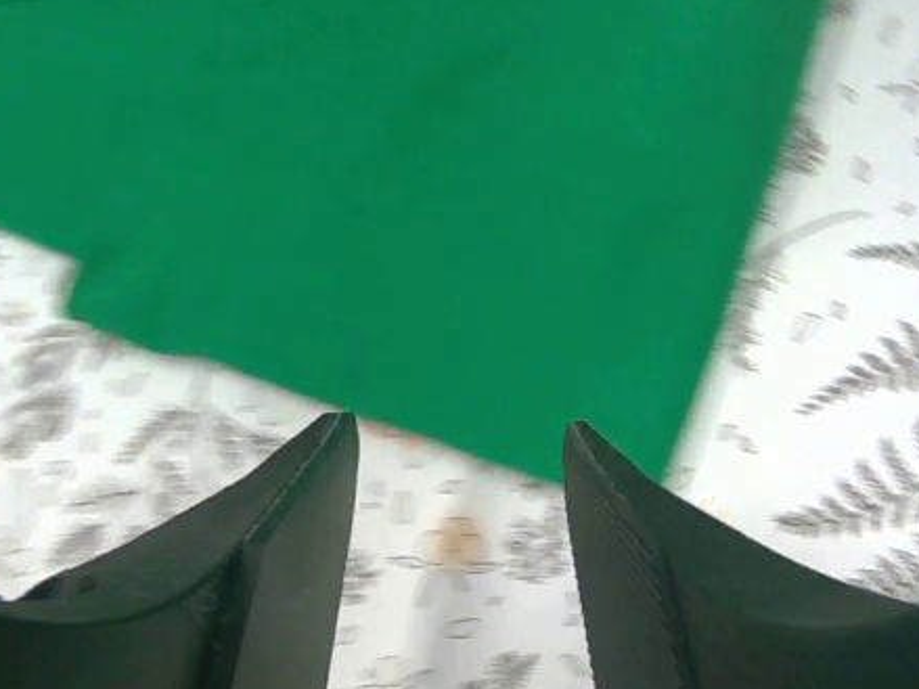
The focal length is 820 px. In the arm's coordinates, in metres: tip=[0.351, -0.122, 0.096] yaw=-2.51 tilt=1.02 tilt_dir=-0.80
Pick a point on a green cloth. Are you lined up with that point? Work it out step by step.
Green cloth: at (390, 120)
Going straight down, the gripper lands at: (521, 437)
Error right in the picture ≈ -0.034 m
Error up in the picture ≈ 0.087 m
Picture right, in the arm's axes = (cos(yaw), sin(yaw)) = (cos(-2.51), sin(-2.51)) = (-0.807, -0.590)
Picture up, in the arm's axes = (-sin(yaw), cos(yaw)) = (0.590, -0.807)
Move = error right × picture right + error up × picture up = -0.034 × (-0.807, -0.590) + 0.087 × (0.590, -0.807) = (0.079, -0.050) m
Goal = tip + move = (0.351, -0.122) + (0.079, -0.050) = (0.430, -0.172) m
Length of the move = √(0.079² + (-0.050)²) = 0.093 m
Lined up (within 0.02 m)? 0.093 ≥ 0.02, so no
